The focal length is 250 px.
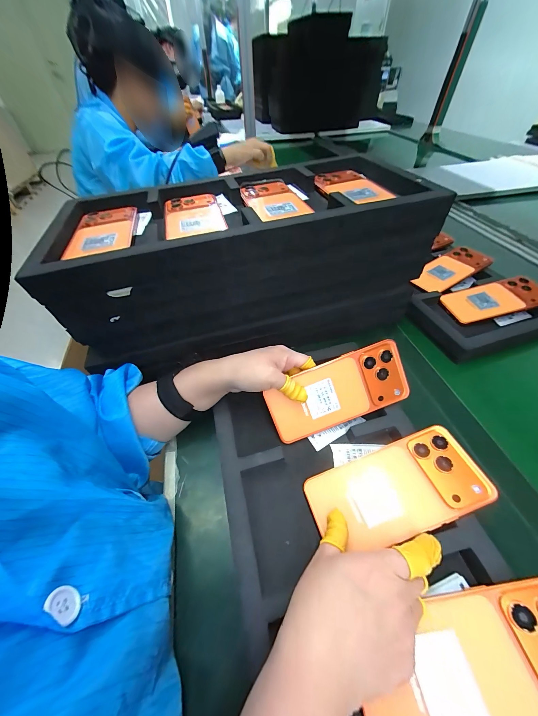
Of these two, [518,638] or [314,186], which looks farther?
[314,186]

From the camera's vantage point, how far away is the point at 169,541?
0.232 meters

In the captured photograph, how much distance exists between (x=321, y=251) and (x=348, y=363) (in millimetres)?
140

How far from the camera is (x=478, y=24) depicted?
1076 millimetres

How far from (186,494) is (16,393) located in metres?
0.191

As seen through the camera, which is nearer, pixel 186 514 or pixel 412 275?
pixel 186 514

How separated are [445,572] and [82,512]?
30.4 cm

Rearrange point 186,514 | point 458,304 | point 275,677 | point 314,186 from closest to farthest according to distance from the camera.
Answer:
1. point 275,677
2. point 186,514
3. point 314,186
4. point 458,304

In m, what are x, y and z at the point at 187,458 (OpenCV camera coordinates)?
(-0.101, 0.125, 0.311)

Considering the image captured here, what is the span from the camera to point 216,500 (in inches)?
11.23

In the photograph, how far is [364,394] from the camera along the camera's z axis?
0.296m

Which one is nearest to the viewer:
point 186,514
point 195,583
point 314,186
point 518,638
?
point 518,638

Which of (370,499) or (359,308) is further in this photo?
(359,308)

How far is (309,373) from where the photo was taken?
290 mm

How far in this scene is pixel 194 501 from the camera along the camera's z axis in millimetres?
283

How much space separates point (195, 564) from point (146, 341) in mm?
255

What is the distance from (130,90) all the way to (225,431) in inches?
39.26

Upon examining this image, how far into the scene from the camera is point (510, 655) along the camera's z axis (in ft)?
0.570

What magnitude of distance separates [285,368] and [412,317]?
0.920 feet

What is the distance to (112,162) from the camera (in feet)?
1.990

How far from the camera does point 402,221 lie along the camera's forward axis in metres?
0.301

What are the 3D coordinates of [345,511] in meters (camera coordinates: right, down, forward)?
(0.074, 0.149, 0.245)

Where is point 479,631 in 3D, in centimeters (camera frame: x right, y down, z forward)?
(15.4, 20.0, 18.3)
